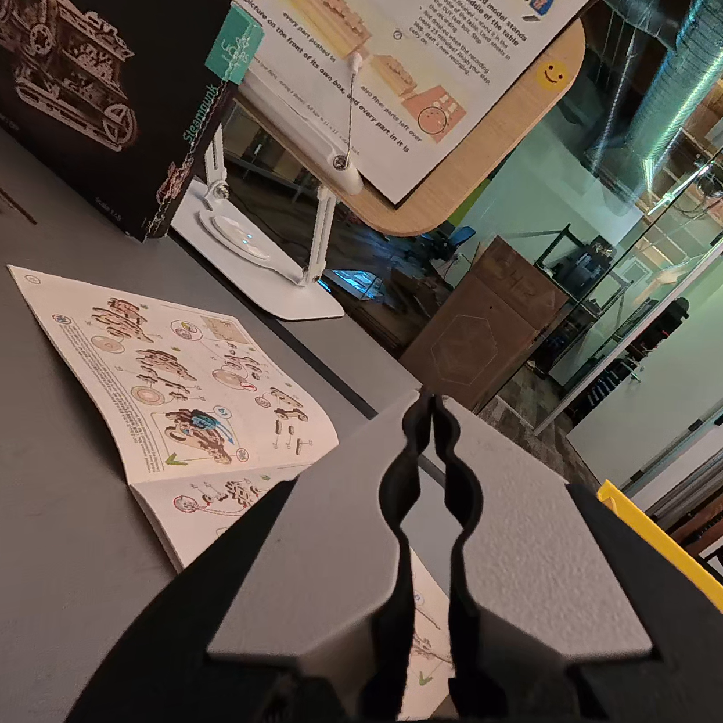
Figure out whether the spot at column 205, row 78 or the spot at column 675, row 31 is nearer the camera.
the spot at column 205, row 78

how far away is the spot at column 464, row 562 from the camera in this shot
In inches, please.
2.8 in

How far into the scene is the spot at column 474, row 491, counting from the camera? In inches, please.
3.5 in

